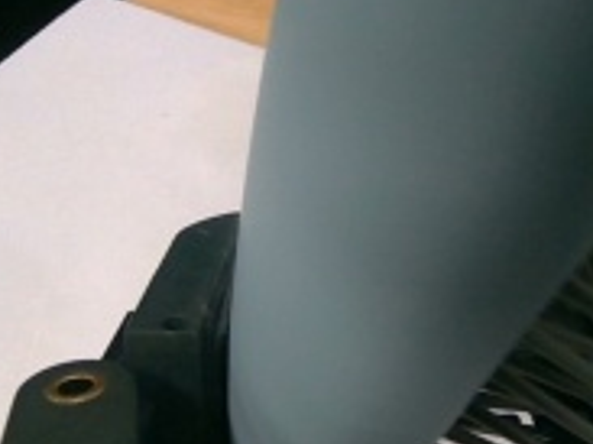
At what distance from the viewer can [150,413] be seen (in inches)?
3.02

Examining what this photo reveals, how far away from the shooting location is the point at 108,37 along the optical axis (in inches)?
21.12

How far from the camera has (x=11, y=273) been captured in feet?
1.30

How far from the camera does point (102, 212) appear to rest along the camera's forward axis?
41.5cm

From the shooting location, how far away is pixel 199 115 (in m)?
0.46

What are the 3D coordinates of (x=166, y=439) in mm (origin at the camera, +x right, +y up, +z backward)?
(-14, -24, -78)

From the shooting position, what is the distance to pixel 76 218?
0.42m

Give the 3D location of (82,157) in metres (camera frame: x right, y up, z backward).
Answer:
(-0.134, 0.040, -0.451)

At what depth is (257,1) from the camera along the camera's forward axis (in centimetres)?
56.8

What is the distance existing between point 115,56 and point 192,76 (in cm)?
7.2

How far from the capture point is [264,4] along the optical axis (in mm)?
564

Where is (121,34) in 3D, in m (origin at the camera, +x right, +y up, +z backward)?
(-0.129, 0.139, -0.535)

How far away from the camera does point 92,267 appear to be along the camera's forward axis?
38.8 cm
